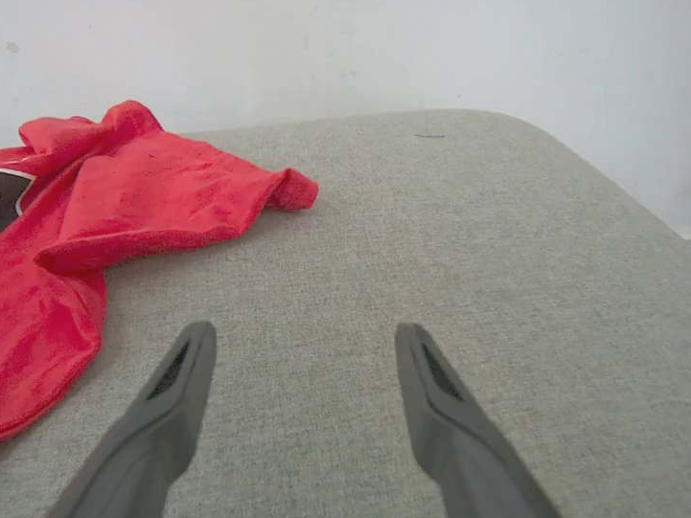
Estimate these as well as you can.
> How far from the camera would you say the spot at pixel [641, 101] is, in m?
0.574
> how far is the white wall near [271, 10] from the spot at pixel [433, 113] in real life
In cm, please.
18.0
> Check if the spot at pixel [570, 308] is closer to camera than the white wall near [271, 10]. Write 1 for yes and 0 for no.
1
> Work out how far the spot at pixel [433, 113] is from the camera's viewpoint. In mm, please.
409
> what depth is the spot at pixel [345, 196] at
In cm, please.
27.2
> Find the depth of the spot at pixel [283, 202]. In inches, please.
9.9
